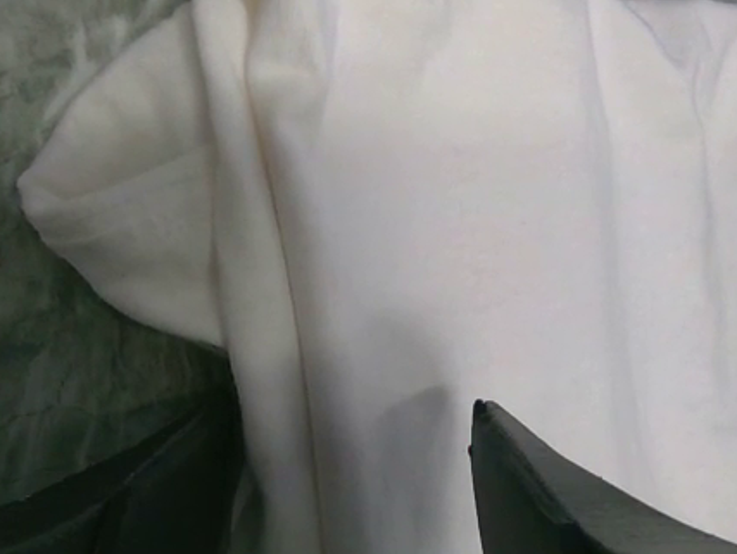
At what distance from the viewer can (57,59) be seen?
13.2 cm

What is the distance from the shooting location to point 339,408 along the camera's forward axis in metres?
0.134

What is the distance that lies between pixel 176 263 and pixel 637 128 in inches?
6.04

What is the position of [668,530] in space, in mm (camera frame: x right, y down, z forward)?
(35, 30, 76)

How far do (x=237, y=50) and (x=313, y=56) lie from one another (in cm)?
1.4

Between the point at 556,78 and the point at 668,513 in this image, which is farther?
the point at 668,513

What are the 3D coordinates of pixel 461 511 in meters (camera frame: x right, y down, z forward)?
(0.022, 0.057, 0.158)

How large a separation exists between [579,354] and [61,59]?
0.479 feet

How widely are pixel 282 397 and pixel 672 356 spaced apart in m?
0.156

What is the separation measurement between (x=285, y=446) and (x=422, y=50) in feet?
0.303

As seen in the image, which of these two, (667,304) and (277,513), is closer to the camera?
(277,513)

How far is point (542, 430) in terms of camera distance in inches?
7.11

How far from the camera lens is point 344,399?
13.5 centimetres

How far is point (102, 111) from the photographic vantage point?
0.128 metres

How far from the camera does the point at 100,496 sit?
8.7cm

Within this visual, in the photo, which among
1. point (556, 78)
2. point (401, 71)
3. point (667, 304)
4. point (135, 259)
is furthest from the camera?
point (667, 304)

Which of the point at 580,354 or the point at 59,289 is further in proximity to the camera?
the point at 580,354

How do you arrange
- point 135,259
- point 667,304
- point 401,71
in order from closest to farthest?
point 135,259 < point 401,71 < point 667,304

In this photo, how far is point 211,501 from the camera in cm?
12.6

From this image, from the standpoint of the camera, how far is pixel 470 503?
0.160 metres

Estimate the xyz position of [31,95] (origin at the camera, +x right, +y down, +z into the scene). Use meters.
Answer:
(-0.063, -0.034, 0.129)

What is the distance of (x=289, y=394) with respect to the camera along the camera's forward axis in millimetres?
132

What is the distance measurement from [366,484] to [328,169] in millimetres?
65
